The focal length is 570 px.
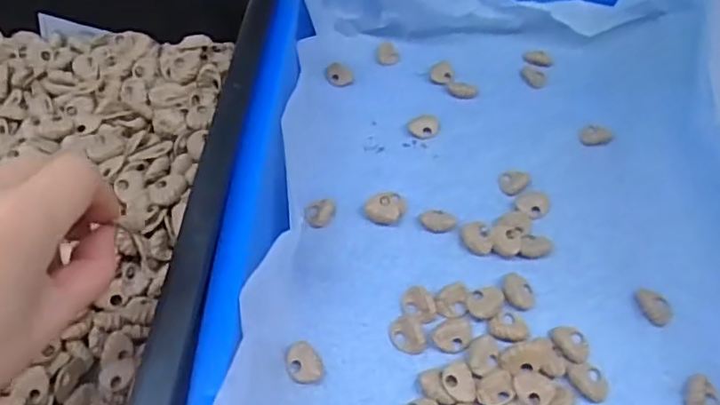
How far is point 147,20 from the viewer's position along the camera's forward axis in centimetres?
40.9

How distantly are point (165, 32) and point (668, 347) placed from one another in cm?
38.7

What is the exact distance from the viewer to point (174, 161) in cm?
36.1

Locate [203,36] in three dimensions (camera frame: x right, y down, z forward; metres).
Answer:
(-0.114, -0.120, 0.414)

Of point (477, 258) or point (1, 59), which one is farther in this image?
point (1, 59)

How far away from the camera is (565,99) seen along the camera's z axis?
43.9 centimetres

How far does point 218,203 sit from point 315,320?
0.307 feet

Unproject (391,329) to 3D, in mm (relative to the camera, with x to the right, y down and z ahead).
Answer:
(18, 74, 333)

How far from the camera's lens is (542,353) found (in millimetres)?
323

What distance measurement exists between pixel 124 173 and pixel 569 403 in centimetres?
29.2

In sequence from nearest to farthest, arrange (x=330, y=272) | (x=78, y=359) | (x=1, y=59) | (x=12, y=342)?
(x=12, y=342), (x=78, y=359), (x=330, y=272), (x=1, y=59)

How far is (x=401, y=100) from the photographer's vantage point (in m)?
0.441

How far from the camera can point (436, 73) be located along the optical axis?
1.493ft

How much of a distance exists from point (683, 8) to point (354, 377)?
369 millimetres

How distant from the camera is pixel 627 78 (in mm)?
438

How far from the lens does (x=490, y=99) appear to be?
17.32 inches

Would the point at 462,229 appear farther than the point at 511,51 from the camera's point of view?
No

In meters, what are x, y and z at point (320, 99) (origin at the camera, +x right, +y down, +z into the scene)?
(-0.030, -0.080, 0.439)

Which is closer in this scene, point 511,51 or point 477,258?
point 477,258

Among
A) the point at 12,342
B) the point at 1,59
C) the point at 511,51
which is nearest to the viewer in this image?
the point at 12,342

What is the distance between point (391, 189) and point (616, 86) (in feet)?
0.640

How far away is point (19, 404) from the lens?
0.289 meters

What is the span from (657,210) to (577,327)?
10.8 centimetres
